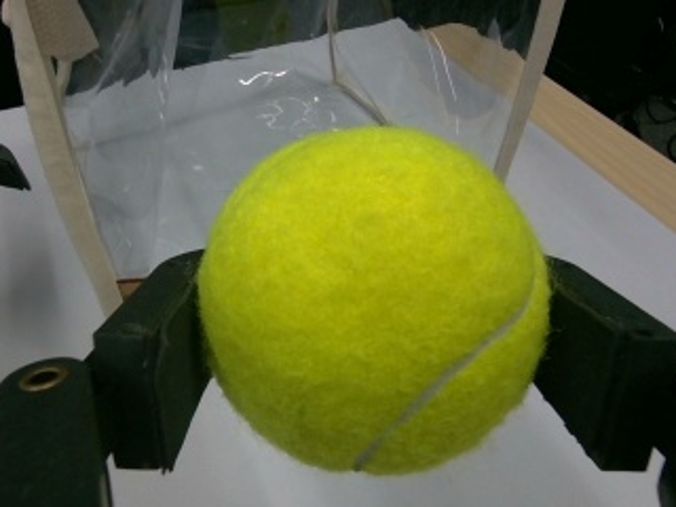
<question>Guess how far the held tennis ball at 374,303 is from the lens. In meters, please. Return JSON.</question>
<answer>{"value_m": 0.067}</answer>
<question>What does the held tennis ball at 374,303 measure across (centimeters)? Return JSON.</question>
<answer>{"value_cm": 6.0}</answer>
